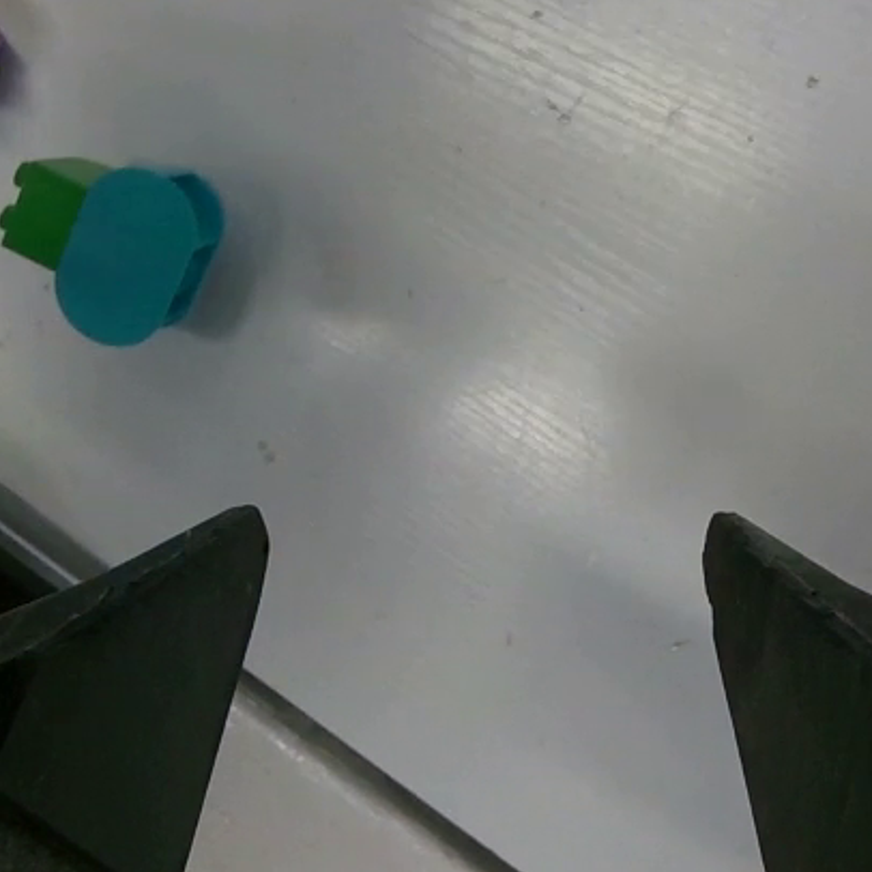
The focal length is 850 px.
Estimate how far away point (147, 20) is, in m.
0.308
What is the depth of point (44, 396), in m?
0.348
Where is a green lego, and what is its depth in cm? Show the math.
Position in the image: (37, 222)
Edges: (18, 251), (70, 157)
Apparent size = sqrt((70 - 18)^2 + (251 - 157)^2) = 107 px
Real size ≈ 3.7 cm
Depth = focal length * real size / apparent size = 850 * 3.7 / 107 = 29.4 cm
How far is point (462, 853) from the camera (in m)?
0.316
